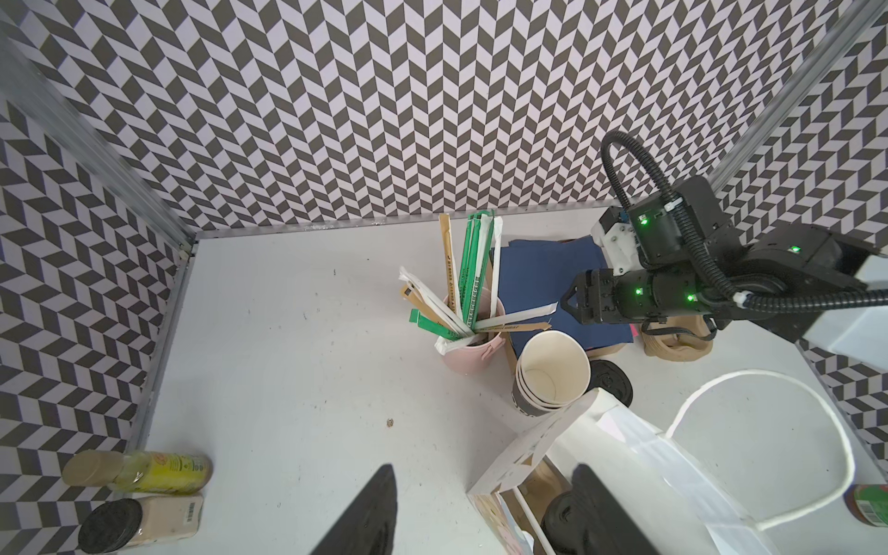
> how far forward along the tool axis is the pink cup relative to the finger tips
12.5 inches
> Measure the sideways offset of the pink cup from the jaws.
left 0.1 inches
